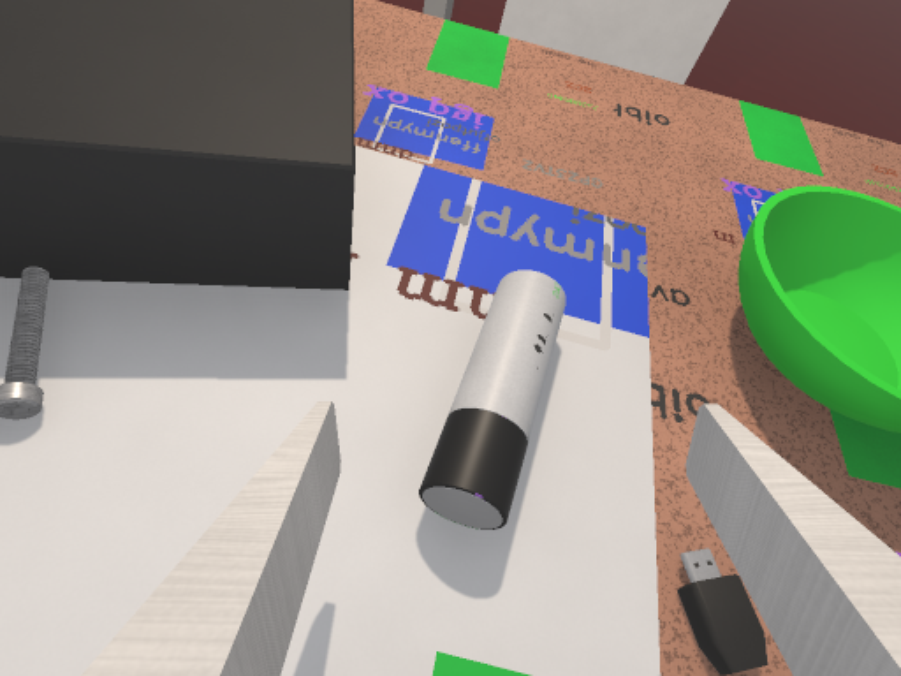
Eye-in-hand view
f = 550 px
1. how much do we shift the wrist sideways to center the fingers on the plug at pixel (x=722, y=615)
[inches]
right by 2.0 in
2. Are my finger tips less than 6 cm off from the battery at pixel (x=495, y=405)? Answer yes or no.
yes
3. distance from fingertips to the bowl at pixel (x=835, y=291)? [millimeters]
about 167 mm
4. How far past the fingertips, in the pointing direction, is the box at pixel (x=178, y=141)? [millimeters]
about 44 mm
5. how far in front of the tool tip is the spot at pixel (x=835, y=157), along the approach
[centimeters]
about 20.4 cm
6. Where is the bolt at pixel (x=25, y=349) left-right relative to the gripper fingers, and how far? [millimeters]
left by 114 mm
